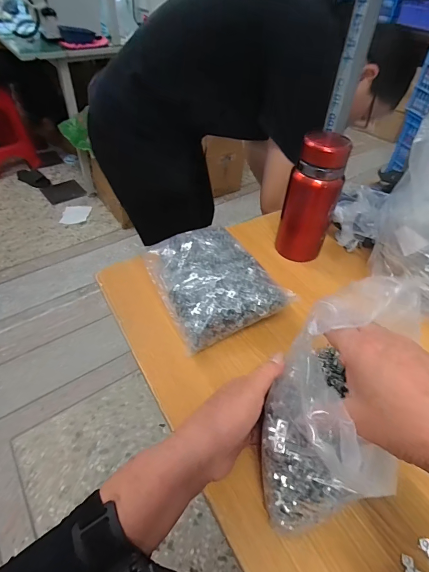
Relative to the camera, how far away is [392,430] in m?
0.209

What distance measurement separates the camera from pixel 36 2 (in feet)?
5.154

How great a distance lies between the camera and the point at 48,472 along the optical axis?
1056 millimetres

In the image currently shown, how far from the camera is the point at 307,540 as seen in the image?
32.3 centimetres

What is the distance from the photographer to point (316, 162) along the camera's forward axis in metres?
0.509

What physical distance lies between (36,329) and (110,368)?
42.1 cm

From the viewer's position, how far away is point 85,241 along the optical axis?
1.915 m

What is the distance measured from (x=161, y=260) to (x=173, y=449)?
0.326m

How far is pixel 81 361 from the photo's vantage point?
1.354m

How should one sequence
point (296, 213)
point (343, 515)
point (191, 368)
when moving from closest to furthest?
point (343, 515)
point (191, 368)
point (296, 213)

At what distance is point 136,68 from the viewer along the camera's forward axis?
0.723 meters

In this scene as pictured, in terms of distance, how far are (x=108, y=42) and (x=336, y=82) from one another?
169.2 centimetres

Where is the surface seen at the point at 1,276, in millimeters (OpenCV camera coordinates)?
(-1071, -46, 1722)

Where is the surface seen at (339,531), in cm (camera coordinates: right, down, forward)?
(12.0, 23.5, 32.9)

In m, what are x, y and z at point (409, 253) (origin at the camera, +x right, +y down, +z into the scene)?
(0.296, -0.049, 0.521)

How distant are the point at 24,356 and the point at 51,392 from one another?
0.231 metres

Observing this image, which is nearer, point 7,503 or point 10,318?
point 7,503

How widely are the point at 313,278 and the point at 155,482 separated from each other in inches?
16.18

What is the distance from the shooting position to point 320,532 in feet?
1.072

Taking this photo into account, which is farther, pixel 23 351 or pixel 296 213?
pixel 23 351

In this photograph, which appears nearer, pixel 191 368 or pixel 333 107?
pixel 191 368

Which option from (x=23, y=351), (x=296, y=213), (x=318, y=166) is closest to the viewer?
(x=318, y=166)

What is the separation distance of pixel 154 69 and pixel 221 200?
143.4 cm
